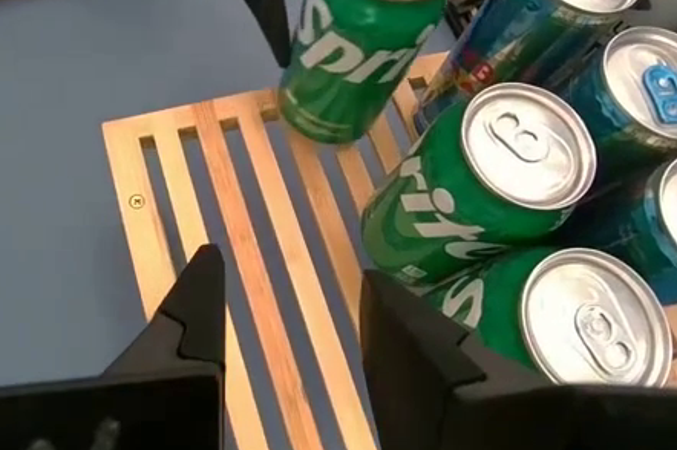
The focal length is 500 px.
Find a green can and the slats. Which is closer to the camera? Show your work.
Green can: pixel (363, 31), depth ≈ 21.5 cm
Slats: pixel (232, 238), depth ≈ 29.2 cm
Depths: 21.5 < 29.2
Answer: green can
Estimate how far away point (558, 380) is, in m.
0.158
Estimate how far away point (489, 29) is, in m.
0.237
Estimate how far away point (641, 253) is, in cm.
18.1
